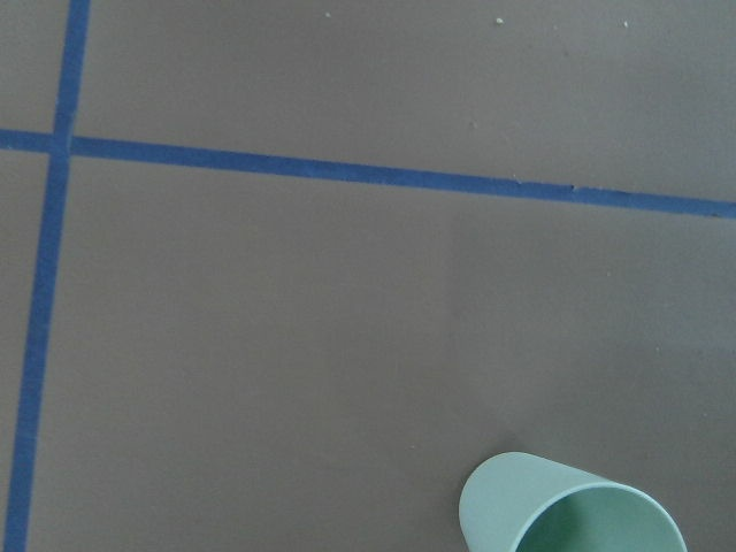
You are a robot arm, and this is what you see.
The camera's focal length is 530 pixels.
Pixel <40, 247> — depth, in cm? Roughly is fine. 26 centimetres
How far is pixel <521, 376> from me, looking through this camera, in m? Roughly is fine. 0.28 metres
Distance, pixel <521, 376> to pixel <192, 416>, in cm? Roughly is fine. 17 centimetres
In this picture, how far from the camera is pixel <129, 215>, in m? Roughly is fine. 0.26 metres
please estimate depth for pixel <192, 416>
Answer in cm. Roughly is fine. 26 centimetres
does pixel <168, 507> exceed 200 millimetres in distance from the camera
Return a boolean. True
